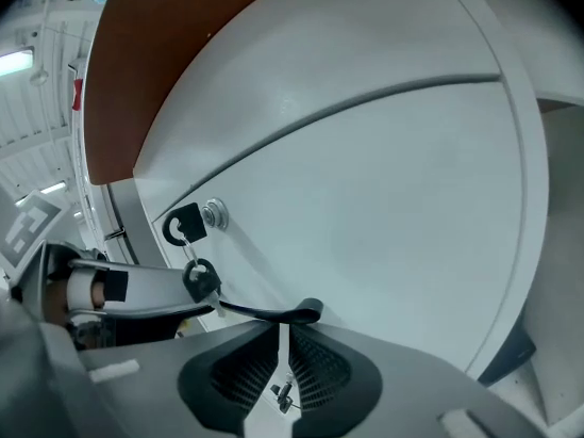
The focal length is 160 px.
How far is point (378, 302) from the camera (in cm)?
6.9
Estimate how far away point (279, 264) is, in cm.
9.0
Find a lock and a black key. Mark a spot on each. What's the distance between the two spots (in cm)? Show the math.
Lock: pixel (214, 214), depth ≈ 9.6 cm
Black key: pixel (182, 225), depth ≈ 9.1 cm
Difference in the image plane ≈ 2.1 cm
Depth difference = 9.6 - 9.1 = 0.5 cm
Straight-line distance = √(difference in the image plane² + depth difference²) = √(2.1² + 0.5²) = 2.2 cm
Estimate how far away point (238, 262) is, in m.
0.11
